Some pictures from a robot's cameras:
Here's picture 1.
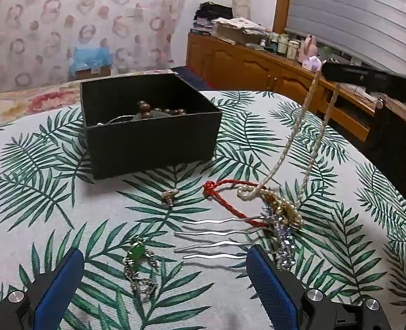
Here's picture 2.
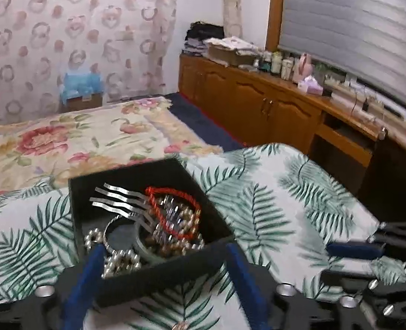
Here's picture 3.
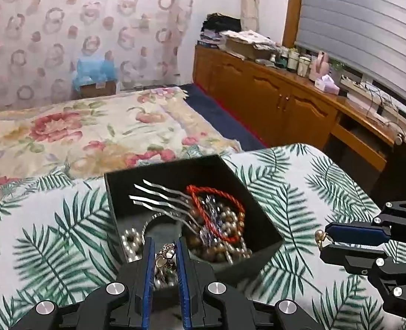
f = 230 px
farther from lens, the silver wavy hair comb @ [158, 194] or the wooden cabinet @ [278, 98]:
the wooden cabinet
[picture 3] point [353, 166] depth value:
55.8 in
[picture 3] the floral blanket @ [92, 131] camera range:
35.6 in
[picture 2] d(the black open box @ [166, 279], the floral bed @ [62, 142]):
37.7 in
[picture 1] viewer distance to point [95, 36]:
64.2 in
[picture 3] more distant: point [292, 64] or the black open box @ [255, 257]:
point [292, 64]
